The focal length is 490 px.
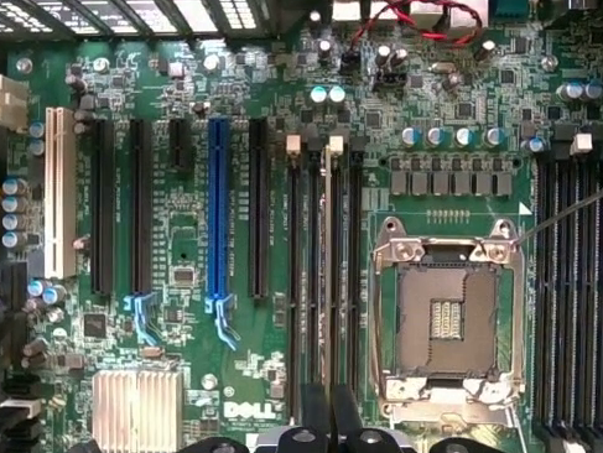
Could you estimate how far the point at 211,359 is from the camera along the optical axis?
257 mm

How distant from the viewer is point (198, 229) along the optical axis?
25.5cm

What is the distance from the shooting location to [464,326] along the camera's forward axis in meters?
0.251

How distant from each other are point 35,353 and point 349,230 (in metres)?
0.176

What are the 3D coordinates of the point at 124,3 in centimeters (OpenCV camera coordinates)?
(-7.8, -9.8, 20.8)

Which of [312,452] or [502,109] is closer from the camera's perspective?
[312,452]

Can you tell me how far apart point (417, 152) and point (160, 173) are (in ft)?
0.440

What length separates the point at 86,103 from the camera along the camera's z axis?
251mm

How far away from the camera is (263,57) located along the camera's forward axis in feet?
0.822

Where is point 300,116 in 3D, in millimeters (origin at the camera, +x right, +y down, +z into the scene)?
(-1, -57, 251)

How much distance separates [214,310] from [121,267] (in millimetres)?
56

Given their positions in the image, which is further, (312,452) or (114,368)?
(114,368)

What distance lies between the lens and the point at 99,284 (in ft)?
0.819

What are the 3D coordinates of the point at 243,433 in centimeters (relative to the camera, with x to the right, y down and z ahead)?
(-3.1, 10.9, 25.8)

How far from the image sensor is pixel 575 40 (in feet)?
0.805

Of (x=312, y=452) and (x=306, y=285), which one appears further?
(x=306, y=285)

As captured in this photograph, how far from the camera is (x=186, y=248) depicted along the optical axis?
0.255 m

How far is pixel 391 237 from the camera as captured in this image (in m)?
0.251

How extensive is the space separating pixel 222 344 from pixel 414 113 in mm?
156

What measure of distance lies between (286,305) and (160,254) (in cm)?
7.2

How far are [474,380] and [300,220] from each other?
12.1 cm
